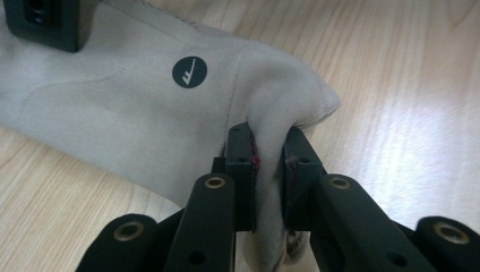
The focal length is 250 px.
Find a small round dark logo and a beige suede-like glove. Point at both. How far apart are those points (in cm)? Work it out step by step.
Small round dark logo: at (189, 71), depth ~ 12.2 cm
Beige suede-like glove: at (140, 107), depth ~ 12.1 cm
Difference across the image ~ 3.0 cm
Depth difference = 12.2 - 12.1 = 0.1 cm
Total distance = sqrt(difference across the image**2 + depth difference**2) = sqrt(3.0**2 + 0.1**2) = 3.0 cm
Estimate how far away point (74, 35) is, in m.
0.12
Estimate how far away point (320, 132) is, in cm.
11.7
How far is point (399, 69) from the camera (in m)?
0.12
